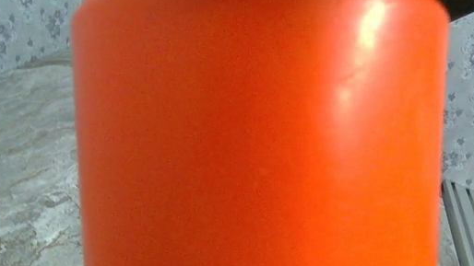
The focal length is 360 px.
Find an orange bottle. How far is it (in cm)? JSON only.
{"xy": [258, 102], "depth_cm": 4.4}
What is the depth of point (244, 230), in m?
0.046
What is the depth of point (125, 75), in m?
0.048
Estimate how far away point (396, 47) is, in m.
0.047
